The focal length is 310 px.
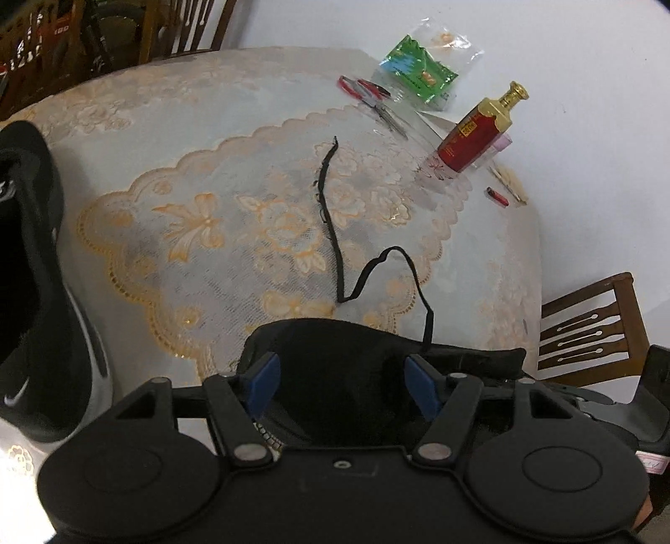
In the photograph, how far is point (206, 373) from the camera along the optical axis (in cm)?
20.4

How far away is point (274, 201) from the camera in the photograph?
0.316 metres

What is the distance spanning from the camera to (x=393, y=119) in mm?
584

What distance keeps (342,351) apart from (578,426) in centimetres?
14.9

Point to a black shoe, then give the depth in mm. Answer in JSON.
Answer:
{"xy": [335, 364], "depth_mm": 187}

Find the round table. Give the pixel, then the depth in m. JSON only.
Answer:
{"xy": [168, 126], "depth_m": 0.291}

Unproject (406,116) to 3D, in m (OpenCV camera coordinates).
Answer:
(0.150, -0.396, 0.641)

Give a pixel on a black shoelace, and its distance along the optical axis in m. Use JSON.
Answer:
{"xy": [333, 236], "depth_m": 0.330}

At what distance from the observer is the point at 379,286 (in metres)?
0.333

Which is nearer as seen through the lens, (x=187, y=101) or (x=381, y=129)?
(x=187, y=101)

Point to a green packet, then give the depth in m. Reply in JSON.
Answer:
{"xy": [419, 73], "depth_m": 0.739}

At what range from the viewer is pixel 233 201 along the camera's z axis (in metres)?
0.289

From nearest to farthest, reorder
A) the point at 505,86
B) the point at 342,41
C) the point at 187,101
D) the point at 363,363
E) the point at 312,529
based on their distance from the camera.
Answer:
the point at 312,529
the point at 363,363
the point at 187,101
the point at 505,86
the point at 342,41

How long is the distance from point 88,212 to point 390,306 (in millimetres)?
315

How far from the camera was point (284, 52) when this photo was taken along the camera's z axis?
546 mm

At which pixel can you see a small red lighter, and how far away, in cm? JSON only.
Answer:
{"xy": [497, 197], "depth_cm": 67.5}

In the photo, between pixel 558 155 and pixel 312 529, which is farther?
pixel 558 155

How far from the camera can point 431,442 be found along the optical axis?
6.2cm

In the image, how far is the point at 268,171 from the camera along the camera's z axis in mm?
335

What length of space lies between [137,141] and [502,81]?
0.954m

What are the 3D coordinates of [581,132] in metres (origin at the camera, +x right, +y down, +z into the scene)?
(0.734, -0.475, 0.658)

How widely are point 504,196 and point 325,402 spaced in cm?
78.0

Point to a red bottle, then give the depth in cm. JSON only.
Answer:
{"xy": [478, 134], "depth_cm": 53.3}
